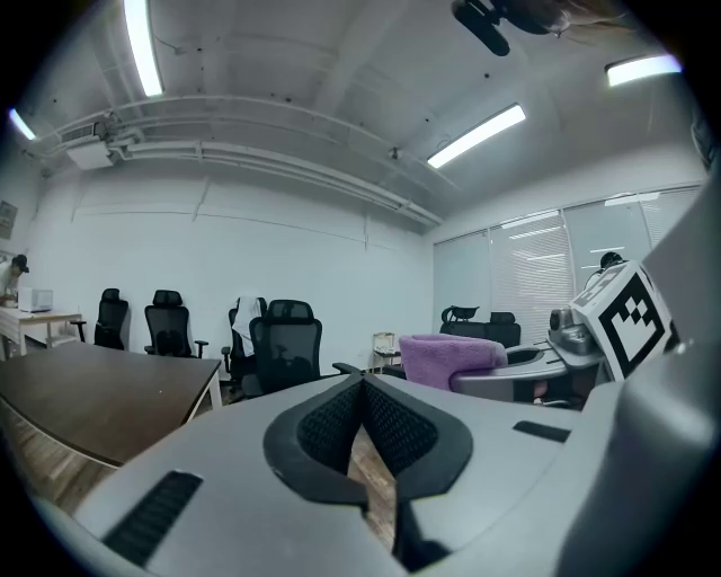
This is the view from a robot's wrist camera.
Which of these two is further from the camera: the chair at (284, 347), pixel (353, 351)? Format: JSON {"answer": "pixel (353, 351)"}
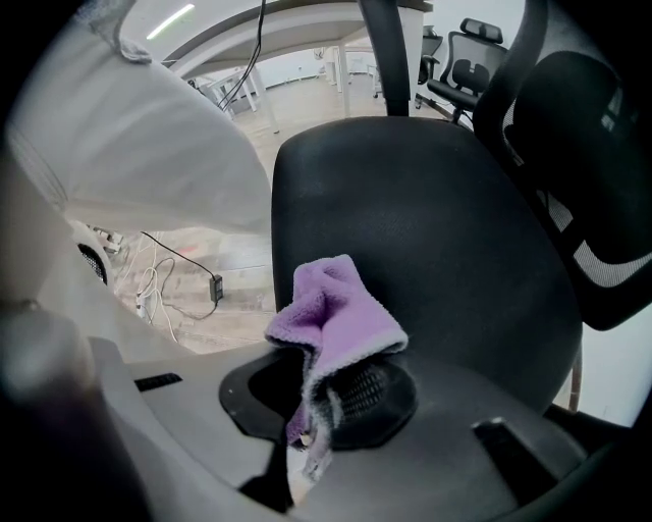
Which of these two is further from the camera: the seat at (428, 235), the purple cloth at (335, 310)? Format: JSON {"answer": "seat"}
